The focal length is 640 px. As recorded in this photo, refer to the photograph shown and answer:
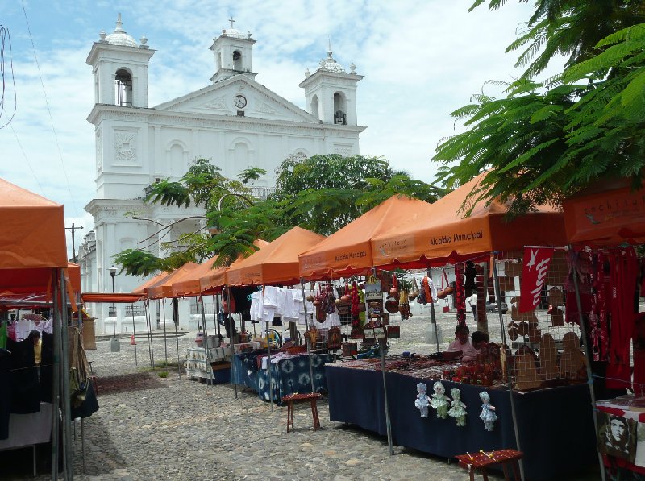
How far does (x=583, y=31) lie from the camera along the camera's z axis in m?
5.97

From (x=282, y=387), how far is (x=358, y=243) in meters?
4.12

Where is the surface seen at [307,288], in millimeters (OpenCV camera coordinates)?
(-428, 1365, 18250)

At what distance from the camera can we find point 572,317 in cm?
694

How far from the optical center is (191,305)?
42906 mm

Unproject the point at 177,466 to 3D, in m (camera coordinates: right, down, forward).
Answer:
(-1.75, 2.73, 7.70)

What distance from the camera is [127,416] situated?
37.6 ft

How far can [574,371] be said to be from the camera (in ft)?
21.3

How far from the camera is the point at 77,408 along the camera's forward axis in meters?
7.53

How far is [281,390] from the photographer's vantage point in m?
11.2

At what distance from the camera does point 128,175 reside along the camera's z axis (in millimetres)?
44250

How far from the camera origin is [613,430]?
16.8ft

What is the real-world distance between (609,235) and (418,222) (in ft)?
8.65

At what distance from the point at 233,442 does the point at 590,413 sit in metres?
4.70

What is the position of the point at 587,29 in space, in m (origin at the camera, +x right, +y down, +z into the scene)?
(2.48, -1.98, 5.95)

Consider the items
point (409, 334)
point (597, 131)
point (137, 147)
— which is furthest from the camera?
point (137, 147)

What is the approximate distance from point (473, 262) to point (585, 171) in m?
3.86

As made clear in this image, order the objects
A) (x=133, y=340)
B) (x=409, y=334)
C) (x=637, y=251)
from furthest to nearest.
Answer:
(x=409, y=334) > (x=133, y=340) > (x=637, y=251)

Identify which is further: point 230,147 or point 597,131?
point 230,147

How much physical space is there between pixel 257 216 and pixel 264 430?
254 inches

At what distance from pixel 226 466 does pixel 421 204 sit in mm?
4351

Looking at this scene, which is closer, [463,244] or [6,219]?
[6,219]
